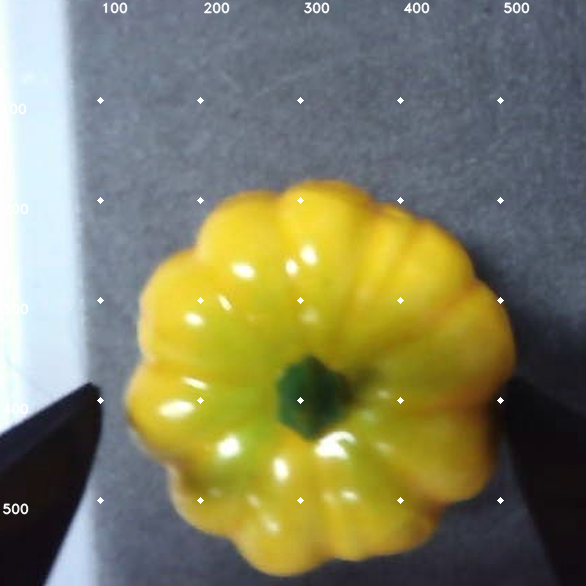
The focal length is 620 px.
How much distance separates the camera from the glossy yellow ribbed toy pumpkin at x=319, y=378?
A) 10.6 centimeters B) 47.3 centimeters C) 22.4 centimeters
A)
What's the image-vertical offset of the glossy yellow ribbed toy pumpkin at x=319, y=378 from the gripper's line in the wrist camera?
up by 1.4 centimeters
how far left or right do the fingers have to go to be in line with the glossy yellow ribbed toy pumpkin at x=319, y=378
right by 0.2 centimeters
